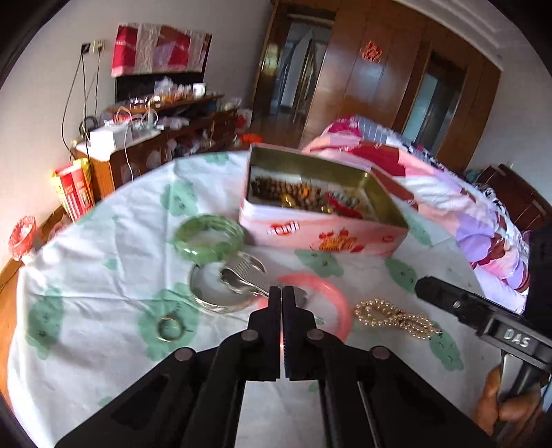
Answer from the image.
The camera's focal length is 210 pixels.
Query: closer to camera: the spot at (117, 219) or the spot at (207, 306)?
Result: spot at (207, 306)
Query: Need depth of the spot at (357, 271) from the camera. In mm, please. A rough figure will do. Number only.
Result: 212
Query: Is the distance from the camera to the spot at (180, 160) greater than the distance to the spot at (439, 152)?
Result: no
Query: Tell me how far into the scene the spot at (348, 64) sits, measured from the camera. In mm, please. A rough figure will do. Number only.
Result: 2004
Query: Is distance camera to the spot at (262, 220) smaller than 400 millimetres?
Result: yes
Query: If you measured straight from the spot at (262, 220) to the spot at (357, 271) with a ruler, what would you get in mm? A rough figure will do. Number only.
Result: 114
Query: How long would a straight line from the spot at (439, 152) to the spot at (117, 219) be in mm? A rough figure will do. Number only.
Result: 3263
